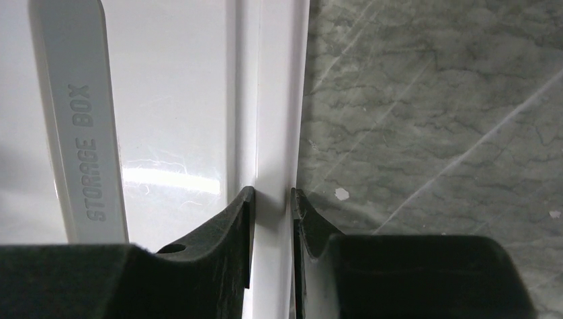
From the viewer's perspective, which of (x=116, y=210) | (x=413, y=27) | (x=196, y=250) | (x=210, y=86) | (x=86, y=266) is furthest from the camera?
(x=116, y=210)

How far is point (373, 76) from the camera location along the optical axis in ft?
0.445

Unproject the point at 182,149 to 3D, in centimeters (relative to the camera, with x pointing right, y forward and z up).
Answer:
(-5.4, 16.0, 0.5)

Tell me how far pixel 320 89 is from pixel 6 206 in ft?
0.678

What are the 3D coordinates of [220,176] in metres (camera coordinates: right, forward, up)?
(-0.033, 0.161, -0.009)

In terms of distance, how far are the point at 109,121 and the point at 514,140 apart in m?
0.203

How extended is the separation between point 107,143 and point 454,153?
182mm

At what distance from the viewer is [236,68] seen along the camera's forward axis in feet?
0.479

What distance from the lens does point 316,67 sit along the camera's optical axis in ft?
0.462

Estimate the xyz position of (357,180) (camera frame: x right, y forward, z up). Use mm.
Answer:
(40, 151, -11)

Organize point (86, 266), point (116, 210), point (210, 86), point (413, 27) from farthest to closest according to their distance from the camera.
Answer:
1. point (116, 210)
2. point (210, 86)
3. point (413, 27)
4. point (86, 266)

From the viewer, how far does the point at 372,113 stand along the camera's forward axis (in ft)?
0.460

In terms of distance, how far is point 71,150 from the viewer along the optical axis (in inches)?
6.62

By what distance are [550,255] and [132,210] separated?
22.2 cm

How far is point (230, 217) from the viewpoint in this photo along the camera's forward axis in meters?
0.102

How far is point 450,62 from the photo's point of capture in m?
0.126

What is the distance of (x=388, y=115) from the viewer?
13.9 cm

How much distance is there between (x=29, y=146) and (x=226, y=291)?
0.167 metres

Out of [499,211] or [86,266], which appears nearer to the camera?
[86,266]

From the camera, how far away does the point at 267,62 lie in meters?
0.139

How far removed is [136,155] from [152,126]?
0.020m

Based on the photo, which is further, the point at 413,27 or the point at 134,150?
the point at 134,150

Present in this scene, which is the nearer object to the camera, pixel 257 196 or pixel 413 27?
pixel 413 27
